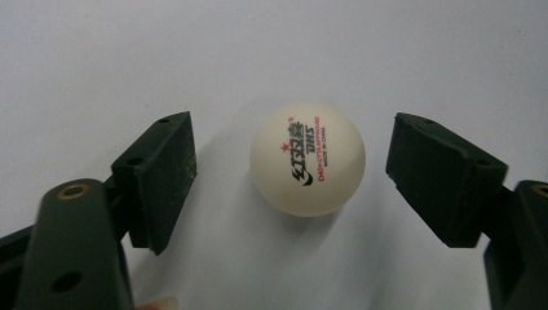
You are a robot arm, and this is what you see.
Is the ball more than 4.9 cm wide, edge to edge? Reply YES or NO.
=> NO.
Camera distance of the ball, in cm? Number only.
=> 7.9
